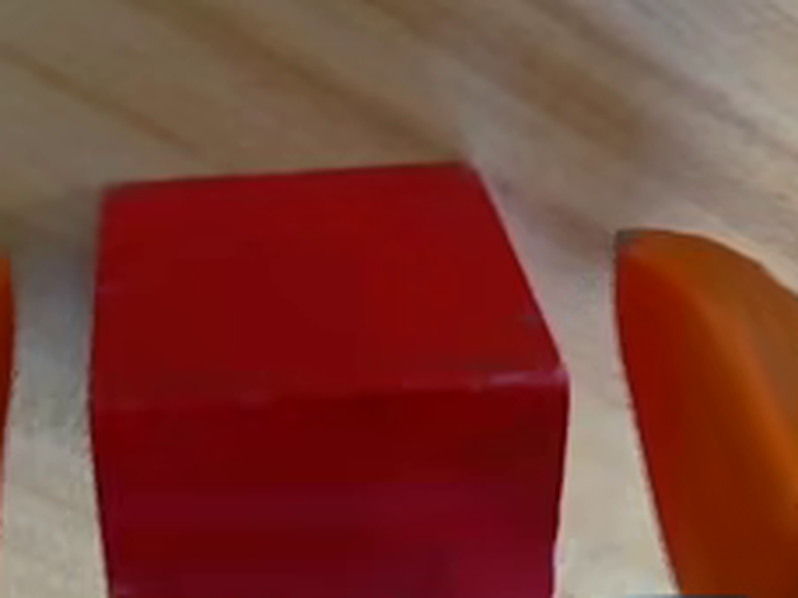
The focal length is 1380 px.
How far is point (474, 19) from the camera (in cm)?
14.1
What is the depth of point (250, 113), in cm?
14.4
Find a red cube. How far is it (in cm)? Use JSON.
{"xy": [330, 386], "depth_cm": 11.3}
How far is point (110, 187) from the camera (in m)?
0.147
